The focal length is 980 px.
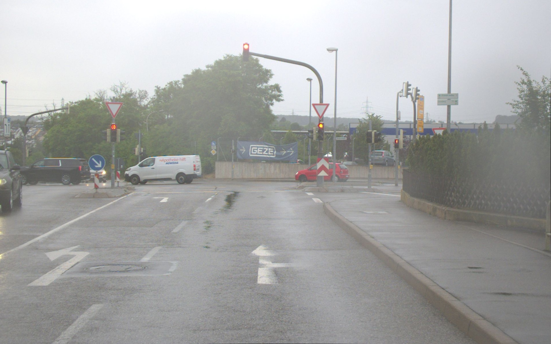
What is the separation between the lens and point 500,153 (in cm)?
1859

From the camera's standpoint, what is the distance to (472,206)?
1984 cm

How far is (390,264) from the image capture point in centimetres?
1308

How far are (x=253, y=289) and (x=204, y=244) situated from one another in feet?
17.5

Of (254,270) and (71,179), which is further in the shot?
(71,179)

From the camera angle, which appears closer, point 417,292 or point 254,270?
point 417,292

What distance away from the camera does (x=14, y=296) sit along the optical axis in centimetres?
1025

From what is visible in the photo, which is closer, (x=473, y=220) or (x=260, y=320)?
(x=260, y=320)

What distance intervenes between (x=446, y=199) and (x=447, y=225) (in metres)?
1.96

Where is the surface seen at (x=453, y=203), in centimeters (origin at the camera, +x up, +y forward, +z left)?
(-69, 1968, -360)

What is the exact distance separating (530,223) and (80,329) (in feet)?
35.3

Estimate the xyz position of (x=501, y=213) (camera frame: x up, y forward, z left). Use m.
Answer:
(-0.83, 18.50, -4.29)

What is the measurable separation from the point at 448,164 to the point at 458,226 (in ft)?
11.4

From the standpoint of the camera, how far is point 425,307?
979 centimetres

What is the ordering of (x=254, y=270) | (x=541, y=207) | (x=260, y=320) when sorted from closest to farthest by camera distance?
(x=260, y=320)
(x=254, y=270)
(x=541, y=207)

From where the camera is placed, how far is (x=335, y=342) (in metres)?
7.91

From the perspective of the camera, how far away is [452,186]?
19.8 metres

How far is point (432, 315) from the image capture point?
926 centimetres

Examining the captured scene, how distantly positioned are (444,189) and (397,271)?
8736 mm

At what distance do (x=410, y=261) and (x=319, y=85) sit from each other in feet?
96.5

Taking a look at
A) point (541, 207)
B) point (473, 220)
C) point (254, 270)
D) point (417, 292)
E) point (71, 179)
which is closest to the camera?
point (417, 292)

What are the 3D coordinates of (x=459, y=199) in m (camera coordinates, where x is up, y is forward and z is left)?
(-0.61, 19.32, -3.65)

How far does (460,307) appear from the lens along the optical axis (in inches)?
351
